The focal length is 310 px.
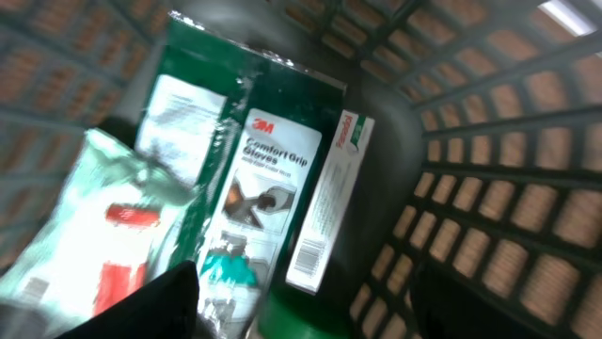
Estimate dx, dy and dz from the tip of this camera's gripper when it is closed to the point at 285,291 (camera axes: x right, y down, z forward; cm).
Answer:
(-1.2, 5.5, 12.8)

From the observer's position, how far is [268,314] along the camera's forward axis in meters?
0.211

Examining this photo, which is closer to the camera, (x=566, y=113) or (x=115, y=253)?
(x=566, y=113)

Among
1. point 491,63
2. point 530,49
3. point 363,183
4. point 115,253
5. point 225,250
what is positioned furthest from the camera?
point 363,183

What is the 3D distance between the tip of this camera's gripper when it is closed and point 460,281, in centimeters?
12.9

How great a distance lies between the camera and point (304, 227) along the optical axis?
20.9 cm

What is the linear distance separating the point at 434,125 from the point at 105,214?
24.8 cm

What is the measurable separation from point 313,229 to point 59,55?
173 mm

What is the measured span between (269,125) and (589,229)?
194 mm

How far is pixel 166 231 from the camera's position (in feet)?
0.689

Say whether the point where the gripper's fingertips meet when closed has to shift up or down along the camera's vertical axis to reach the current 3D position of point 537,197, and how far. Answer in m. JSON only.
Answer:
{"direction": "up", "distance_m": 0.019}

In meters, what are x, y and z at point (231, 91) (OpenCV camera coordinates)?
(-0.054, -0.059, 0.232)

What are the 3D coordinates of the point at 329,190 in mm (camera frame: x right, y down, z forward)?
(18, 14, 209)

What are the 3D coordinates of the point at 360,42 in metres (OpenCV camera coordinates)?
(0.041, -0.090, 0.216)

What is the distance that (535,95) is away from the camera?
161 mm

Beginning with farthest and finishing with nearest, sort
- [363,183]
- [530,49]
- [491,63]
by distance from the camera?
1. [363,183]
2. [491,63]
3. [530,49]

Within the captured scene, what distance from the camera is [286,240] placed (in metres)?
0.242

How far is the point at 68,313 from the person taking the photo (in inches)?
7.95

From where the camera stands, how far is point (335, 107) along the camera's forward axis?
9.75 inches

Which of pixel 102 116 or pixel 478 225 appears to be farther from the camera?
pixel 102 116

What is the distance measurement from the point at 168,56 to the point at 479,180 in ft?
0.769

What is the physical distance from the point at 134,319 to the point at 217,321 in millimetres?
193

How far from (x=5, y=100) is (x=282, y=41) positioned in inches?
6.73

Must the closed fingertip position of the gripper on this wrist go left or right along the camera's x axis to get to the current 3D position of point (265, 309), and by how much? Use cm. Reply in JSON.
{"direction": "left", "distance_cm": 2.6}

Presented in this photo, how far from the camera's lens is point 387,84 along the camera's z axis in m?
0.249

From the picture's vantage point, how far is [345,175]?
0.209 m

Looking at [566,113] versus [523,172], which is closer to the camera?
[566,113]
